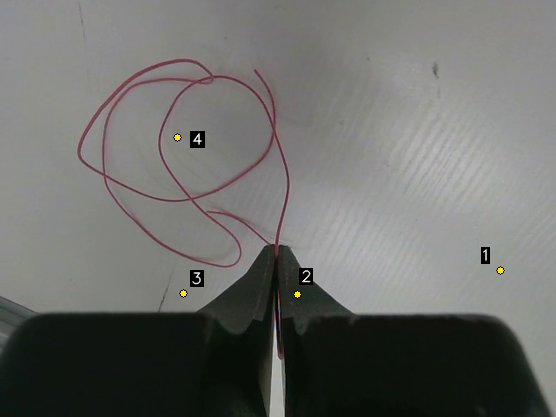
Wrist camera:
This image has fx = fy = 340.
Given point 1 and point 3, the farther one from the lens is point 3.
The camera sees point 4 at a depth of 195 millimeters.
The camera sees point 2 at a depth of 90 millimeters.
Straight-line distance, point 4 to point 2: 139 millimeters.
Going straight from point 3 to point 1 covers 199 millimeters.
